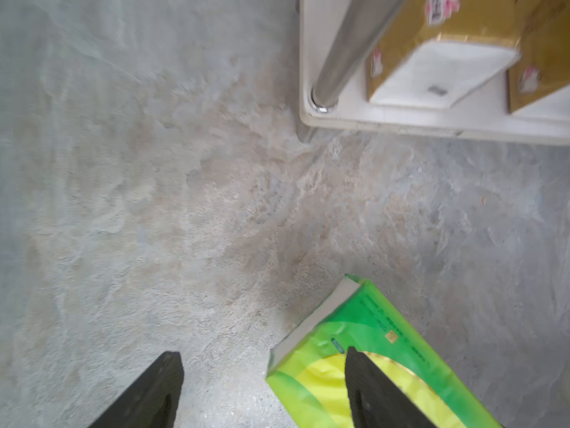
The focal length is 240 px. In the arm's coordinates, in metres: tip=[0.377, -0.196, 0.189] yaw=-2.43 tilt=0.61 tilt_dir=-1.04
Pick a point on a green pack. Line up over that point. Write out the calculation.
Green pack: at (356, 318)
Going straight down, the gripper lands at: (246, 292)
Error right in the picture ≈ 0.065 m
Error up in the picture ≈ 0.001 m
Picture right, in the arm's axes = (cos(yaw), sin(yaw)) = (cos(-2.43), sin(-2.43)) = (-0.757, -0.653)
Picture up, in the arm's axes = (-sin(yaw), cos(yaw)) = (0.653, -0.757)
Move = error right × picture right + error up × picture up = 0.065 × (-0.757, -0.653) + 0.001 × (0.653, -0.757) = (-0.049, -0.043) m
Goal = tip + move = (0.377, -0.196) + (-0.049, -0.043) = (0.328, -0.239) m
Distance to move = √((-0.049)² + (-0.043)²) = 0.065 m
Already lined up (within 0.02 m)? 0.065 ≥ 0.02, so no
